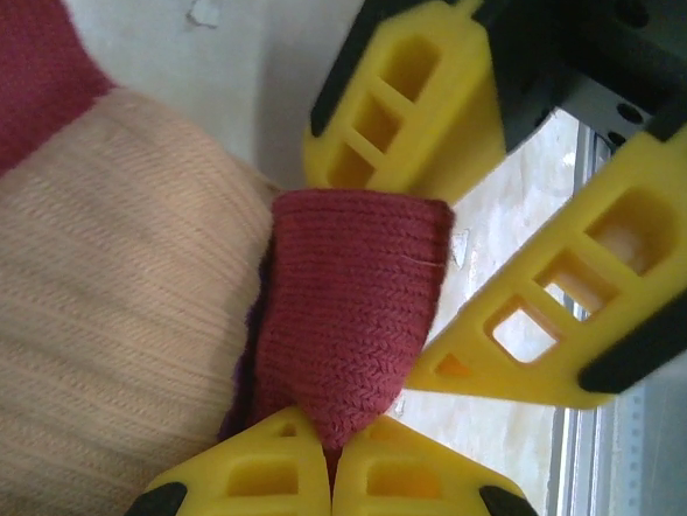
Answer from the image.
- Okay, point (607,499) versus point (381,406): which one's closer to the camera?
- It looks like point (381,406) is nearer.
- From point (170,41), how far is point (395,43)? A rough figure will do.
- Straight line: 5 centimetres.
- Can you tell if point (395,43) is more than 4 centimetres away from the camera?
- Yep.
